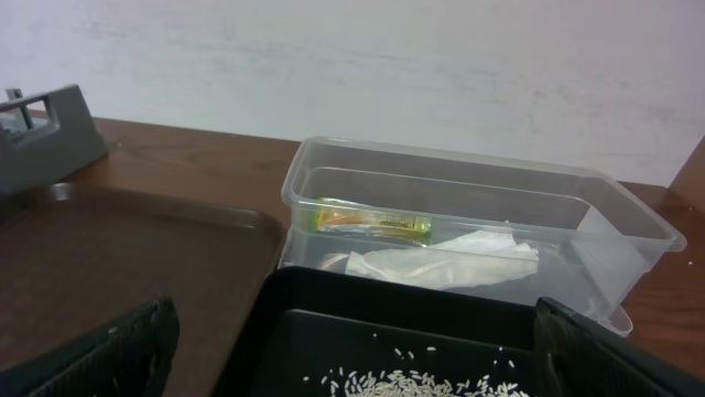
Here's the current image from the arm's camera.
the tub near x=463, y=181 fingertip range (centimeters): 32.4
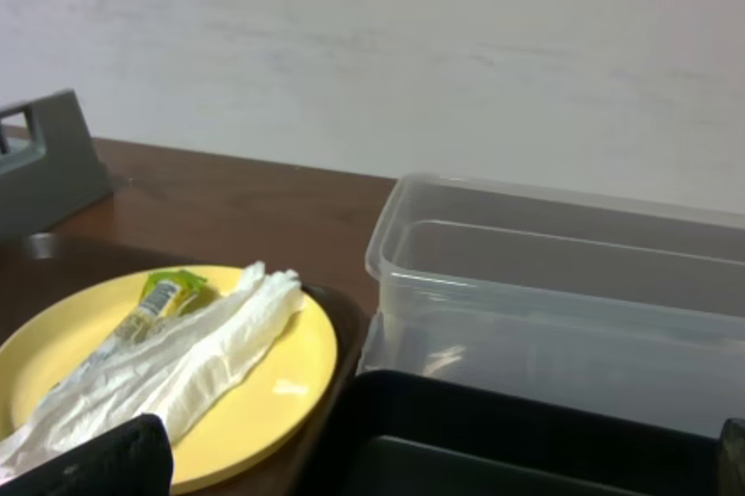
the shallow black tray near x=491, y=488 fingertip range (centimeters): 21.2
